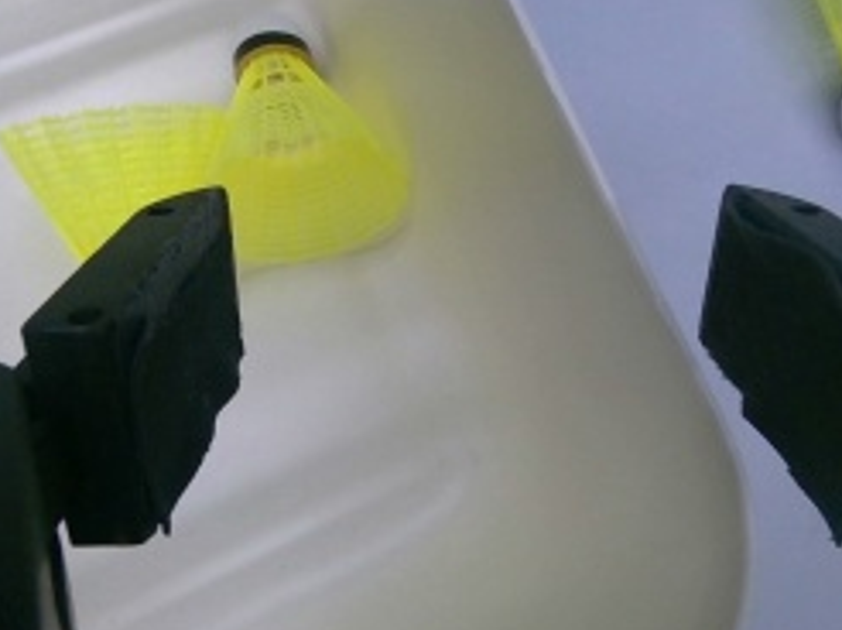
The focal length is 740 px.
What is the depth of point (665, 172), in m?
0.27
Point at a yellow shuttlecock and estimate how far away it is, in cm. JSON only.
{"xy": [111, 159], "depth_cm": 20.3}
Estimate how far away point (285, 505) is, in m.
0.23
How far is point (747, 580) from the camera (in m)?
0.24
